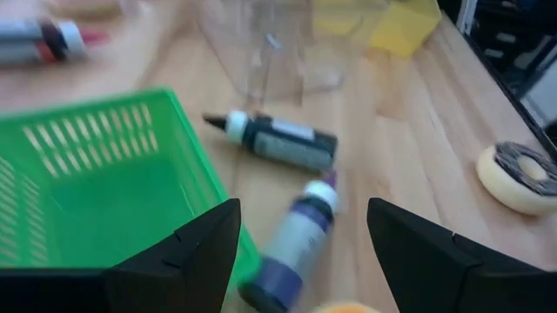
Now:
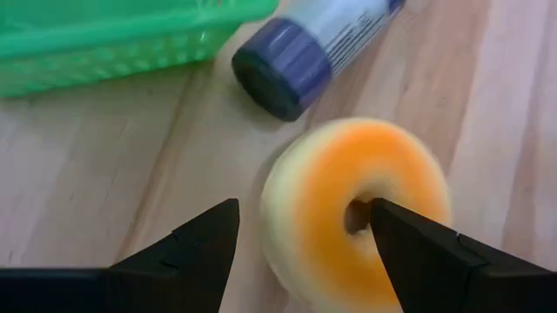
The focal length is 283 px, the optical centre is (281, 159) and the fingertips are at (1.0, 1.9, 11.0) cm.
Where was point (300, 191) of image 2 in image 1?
out of view
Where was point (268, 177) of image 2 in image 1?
out of view
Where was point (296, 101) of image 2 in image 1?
[285, 306]
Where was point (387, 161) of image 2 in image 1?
out of view
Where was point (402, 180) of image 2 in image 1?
out of view
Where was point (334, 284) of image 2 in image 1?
out of view
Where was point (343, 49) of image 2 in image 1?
[305, 264]
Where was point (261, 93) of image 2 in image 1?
[262, 307]
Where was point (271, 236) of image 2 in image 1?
out of view
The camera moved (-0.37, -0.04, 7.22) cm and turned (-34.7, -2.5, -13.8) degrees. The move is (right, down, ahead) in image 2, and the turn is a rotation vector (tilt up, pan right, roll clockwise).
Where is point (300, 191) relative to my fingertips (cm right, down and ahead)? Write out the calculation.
Match in image 1: out of view, so can't triangulate
Depth by eye ≈ 9.7 cm
Right of the camera = (x − centre x) × depth / focal length = (300 − 281) × 9.7 / 283 = 0.7 cm
Down from the camera = (y − centre y) × depth / focal length = (191 − 159) × 9.7 / 283 = 1.1 cm
Offset = (right, down, depth) − fingertips = (0.7, 1.1, 9.7) − (1.0, 1.9, 11.0) = (-0.3, -0.8, -1.3) cm
Between the fingers? maybe
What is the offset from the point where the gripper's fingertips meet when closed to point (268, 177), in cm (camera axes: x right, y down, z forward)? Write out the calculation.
Match in image 1: out of view, so can't triangulate
Depth by eye ≈ 11.6 cm
Right of the camera = (x − centre x) × depth / focal length = (268 − 281) × 11.6 / 283 = -0.5 cm
Down from the camera = (y − centre y) × depth / focal length = (177 − 159) × 11.6 / 283 = 0.7 cm
Offset = (right, down, depth) − fingertips = (-0.5, 0.7, 11.6) − (1.0, 1.9, 11.0) = (-1.5, -1.2, 0.6) cm
Between the fingers? maybe
